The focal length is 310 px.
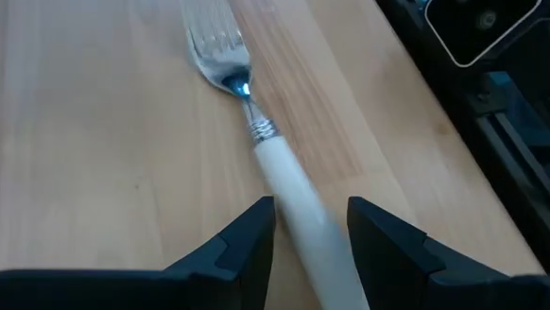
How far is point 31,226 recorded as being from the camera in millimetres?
95

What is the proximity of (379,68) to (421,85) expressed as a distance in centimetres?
2.3

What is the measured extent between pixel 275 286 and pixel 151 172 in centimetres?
5.8

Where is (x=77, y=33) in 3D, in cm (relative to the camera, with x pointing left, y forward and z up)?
(8.3, 13.0, 5.1)

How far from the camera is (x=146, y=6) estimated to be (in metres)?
0.143

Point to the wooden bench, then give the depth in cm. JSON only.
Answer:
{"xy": [91, 172], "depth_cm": 10.5}

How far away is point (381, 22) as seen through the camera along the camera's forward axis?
168 millimetres

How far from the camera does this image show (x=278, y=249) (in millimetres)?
104

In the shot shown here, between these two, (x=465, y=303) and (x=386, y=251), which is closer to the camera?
(x=465, y=303)

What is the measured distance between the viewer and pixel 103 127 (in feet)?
0.372

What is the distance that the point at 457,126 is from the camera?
0.471 ft

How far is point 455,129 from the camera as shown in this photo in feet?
0.468

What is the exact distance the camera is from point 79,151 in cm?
10.8

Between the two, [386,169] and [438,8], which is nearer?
[386,169]

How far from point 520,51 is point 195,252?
0.490ft

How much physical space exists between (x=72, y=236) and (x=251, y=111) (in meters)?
0.074

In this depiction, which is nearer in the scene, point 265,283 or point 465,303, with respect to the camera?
point 465,303

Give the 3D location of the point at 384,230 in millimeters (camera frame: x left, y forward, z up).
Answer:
(-28, 77, -19)
